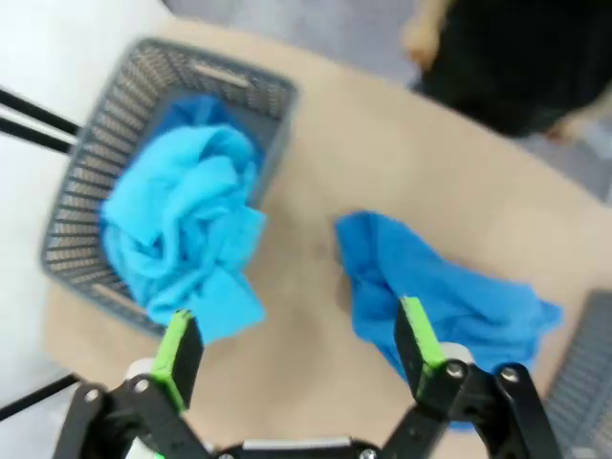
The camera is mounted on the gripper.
- line length the surface at (322, 93) to the surface at (132, 21): 102.1 cm
- line length the surface at (288, 220) to the surface at (402, 272): 16.6 cm
- line length the surface at (285, 314) to the surface at (117, 307): 21.3 cm
- camera range to the surface at (288, 220): 44.8 cm
- the surface at (402, 272) observed depth: 35.5 cm
- shallower of the surface at (132, 21) and the surface at (427, 262): the surface at (427, 262)
- depth order the surface at (117, 307) vs the surface at (285, 314) - farther: the surface at (285, 314)
